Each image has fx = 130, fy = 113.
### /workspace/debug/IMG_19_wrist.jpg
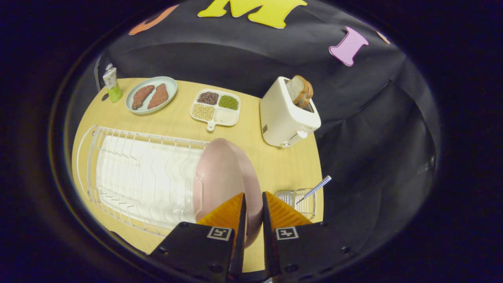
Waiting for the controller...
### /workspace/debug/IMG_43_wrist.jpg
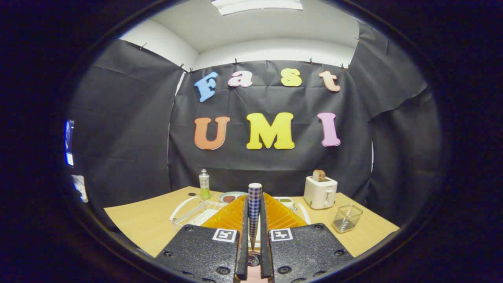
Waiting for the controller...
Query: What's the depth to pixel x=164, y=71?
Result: 77.0 cm
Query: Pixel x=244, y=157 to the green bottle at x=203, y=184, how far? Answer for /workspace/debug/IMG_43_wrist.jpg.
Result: 37.2 cm
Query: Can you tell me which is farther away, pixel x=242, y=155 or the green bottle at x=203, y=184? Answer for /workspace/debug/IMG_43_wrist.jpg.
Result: pixel x=242, y=155
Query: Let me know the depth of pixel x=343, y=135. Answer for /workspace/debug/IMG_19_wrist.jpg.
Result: 72.5 cm
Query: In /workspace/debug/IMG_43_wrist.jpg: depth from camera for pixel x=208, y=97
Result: 101.4 cm
